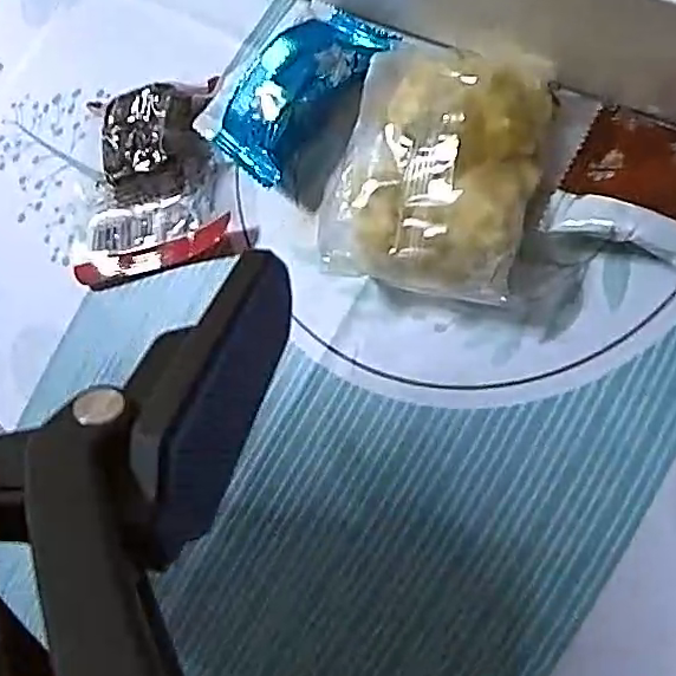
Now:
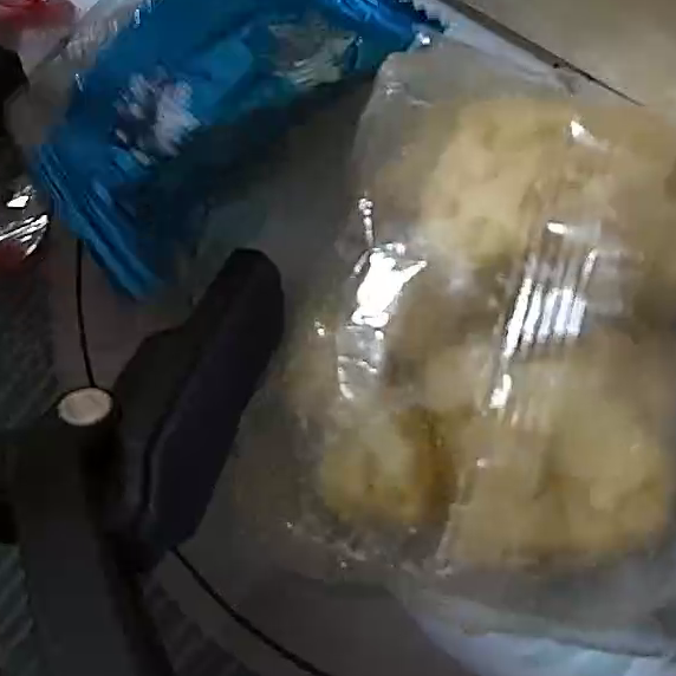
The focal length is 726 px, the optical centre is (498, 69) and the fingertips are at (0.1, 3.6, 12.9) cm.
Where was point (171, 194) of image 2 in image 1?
[281, 142]
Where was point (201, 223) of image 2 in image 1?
[298, 159]
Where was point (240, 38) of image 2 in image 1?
[300, 65]
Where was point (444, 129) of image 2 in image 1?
[396, 84]
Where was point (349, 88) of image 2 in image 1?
[358, 75]
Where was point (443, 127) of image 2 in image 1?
[396, 83]
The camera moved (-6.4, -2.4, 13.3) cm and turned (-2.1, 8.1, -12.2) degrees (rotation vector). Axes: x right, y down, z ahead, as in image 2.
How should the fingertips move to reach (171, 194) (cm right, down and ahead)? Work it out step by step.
In image 1: (281, 142)
Lens distortion: significant, but it mostly cancels in the depth
Without the rotation = (281, 142) rotated by (2.1, -8.1, 12.2) degrees = (156, 57)
Parallax in y = 57 - 194 = -137 px
Pixels from centre = 57 - 69 = -12 px
Depth = (focal length * move down - pixels from centre * move ahead) / parallax = (726 * (-2.4) - (-12) * 13.3) / (-137) = (-1742.4 - (-159.6)) / (-137) = -1582.8 / (-137) = 11.6 cm
Right of the camera ~ -5.6 cm
Down from the camera ~ 2.1 cm
From the fingertips = (right, down, depth) - fingertips = (-5.6, 2.1, 11.6) - (0.1, 3.6, 12.9) = (-5.7, -1.5, -1.3) cm
If I closed now, would that point be between the fingertips? no
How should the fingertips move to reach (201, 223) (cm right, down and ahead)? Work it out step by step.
In image 1: (298, 159)
Lens distortion: significant, but it mostly cancels in the depth
Without the rotation = (298, 159) rotated by (2.1, -8.1, 12.2) degrees = (171, 79)
Parallax in y = 79 - 223 = -144 px
Pixels from centre = 79 - 69 = 10 px
Depth = (focal length * move down - pixels from centre * move ahead) / parallax = (726 * (-2.4) - 10 * 13.3) / (-144) = (-1742.4 - 133) / (-144) = -1875.4 / (-144) = 13.0 cm
Right of the camera ~ -5.7 cm
Down from the camera ~ 3.0 cm
From the fingertips = (right, down, depth) - fingertips = (-5.7, 3.0, 13.0) - (0.1, 3.6, 12.9) = (-5.8, -0.6, 0.1) cm
If I closed now, would that point be between the fingertips? no
